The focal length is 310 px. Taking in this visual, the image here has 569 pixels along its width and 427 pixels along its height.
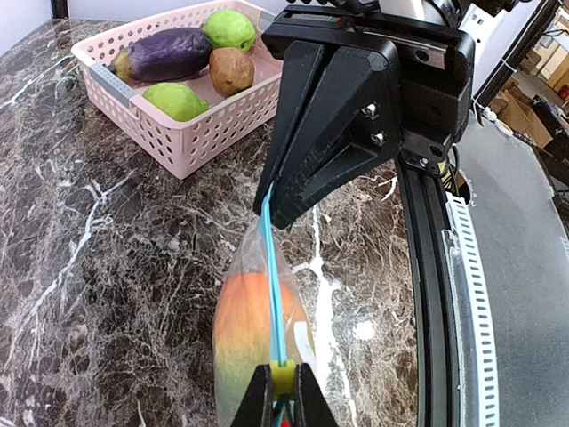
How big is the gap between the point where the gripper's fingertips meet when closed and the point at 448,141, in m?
0.12

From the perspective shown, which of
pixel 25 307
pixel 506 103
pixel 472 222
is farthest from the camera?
pixel 506 103

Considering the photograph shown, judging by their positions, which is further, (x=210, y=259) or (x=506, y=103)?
(x=506, y=103)

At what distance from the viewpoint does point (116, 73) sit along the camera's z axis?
1.011 ft

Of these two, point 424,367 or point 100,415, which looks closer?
point 100,415

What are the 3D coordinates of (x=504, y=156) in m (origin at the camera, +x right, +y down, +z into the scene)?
(0.499, -0.129, 0.532)

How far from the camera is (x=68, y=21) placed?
0.43 m

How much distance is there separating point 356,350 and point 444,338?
4.41 inches

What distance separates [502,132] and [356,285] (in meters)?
0.65

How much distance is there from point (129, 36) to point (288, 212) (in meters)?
0.35

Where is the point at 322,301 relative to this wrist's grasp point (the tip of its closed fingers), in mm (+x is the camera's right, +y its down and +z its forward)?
(38, 24, 173)

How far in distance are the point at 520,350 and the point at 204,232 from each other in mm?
415

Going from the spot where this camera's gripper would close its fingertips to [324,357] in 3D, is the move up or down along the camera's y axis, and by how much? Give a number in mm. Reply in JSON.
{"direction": "down", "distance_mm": 67}

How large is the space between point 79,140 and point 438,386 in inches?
18.32

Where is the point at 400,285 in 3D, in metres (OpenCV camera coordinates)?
(0.128, 0.073, 0.294)

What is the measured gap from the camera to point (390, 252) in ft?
1.03

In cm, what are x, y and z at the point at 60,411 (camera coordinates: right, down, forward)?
(-16.4, 14.9, 15.7)

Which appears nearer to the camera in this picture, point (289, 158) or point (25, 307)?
point (289, 158)

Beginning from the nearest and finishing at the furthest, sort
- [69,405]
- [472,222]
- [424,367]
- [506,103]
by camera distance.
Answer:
[69,405] → [424,367] → [472,222] → [506,103]

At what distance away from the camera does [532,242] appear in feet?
1.32

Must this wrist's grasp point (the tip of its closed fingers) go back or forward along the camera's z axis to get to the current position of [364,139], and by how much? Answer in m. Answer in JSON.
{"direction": "forward", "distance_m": 0.047}

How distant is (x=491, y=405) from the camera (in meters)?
0.23

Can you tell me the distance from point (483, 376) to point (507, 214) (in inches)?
11.57

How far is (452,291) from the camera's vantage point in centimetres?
30.5

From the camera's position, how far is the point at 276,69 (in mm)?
447

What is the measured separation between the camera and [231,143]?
13.03 inches

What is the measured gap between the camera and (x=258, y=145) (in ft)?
1.15
